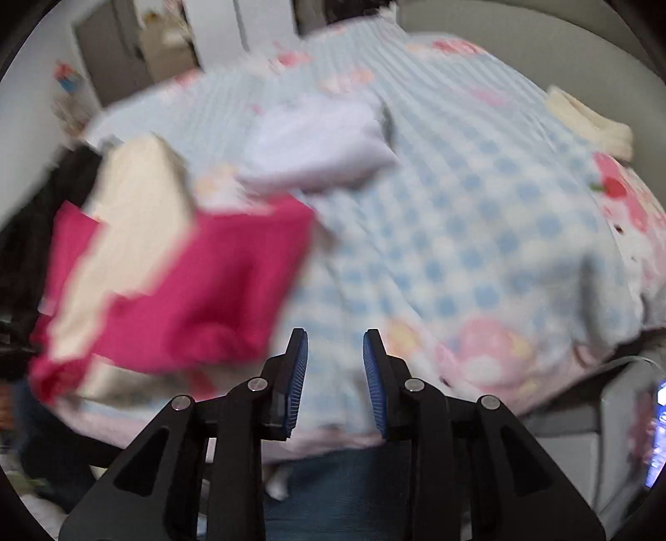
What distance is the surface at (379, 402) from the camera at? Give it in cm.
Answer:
Around 7.5 cm
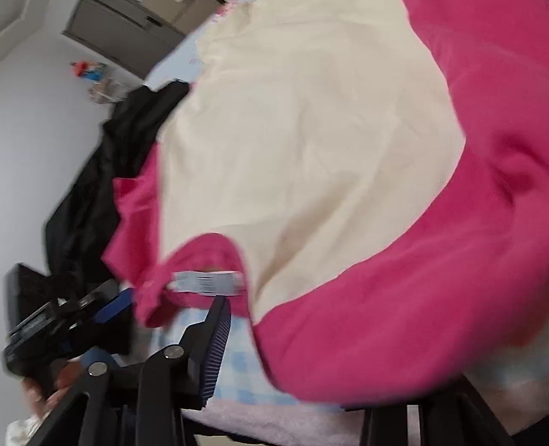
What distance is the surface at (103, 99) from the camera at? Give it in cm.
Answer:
Around 224.2 cm
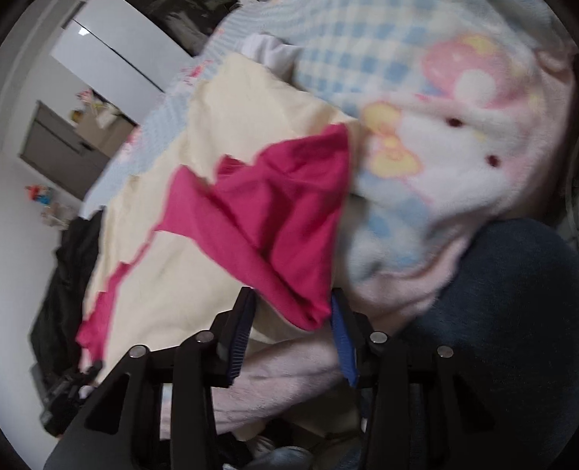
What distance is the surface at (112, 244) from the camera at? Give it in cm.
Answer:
Around 39.4 cm
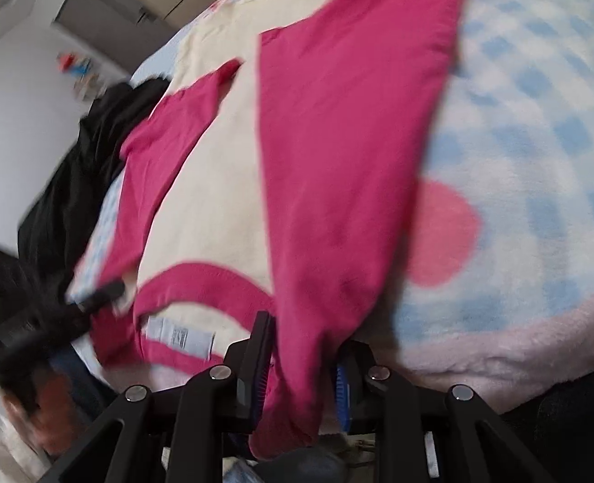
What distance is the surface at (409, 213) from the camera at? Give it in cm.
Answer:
Around 11.7 cm
